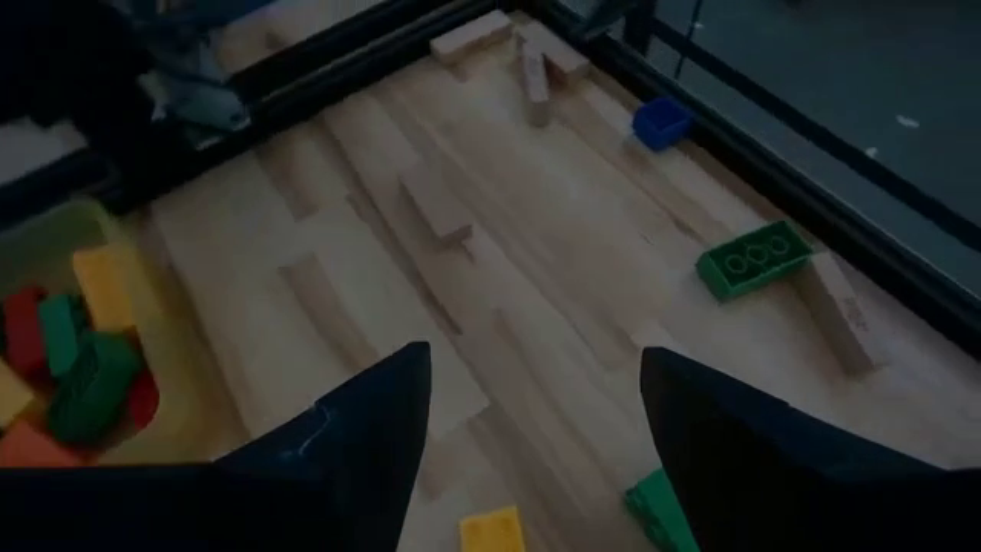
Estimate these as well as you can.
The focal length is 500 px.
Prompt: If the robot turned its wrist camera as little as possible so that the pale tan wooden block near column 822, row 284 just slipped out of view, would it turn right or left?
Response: left

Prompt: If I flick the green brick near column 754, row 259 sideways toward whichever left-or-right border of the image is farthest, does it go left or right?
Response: left

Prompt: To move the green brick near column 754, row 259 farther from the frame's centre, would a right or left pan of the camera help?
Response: left

